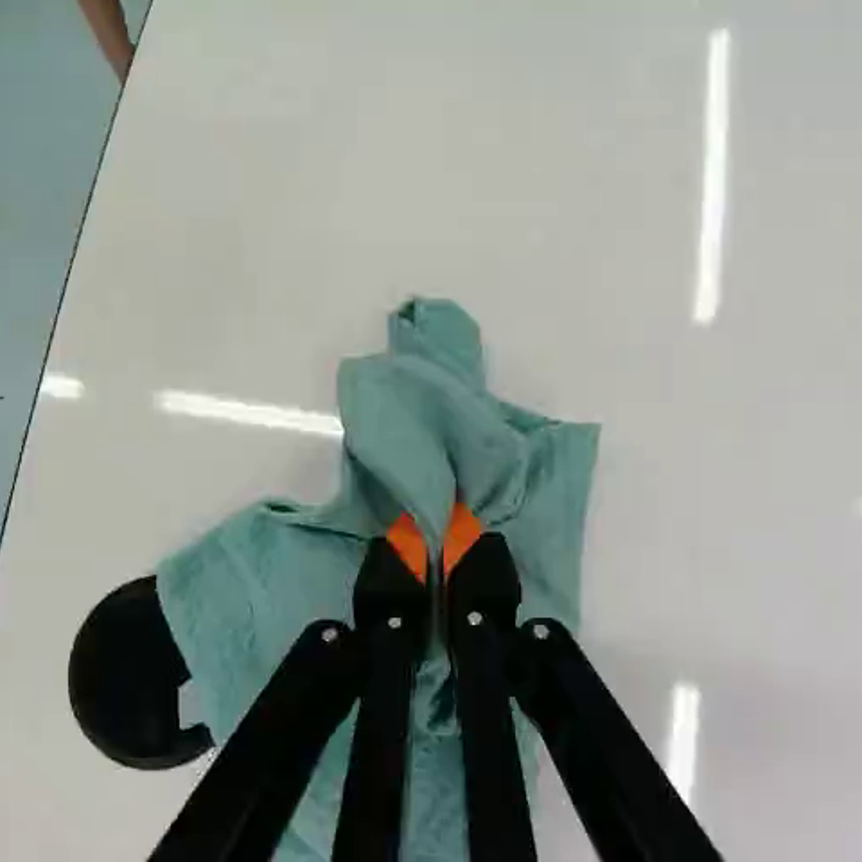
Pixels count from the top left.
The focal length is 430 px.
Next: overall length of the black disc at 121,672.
3.2 inches

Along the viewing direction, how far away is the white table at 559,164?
9.7 inches

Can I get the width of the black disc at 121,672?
2.2 inches

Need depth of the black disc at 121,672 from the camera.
7.9 inches

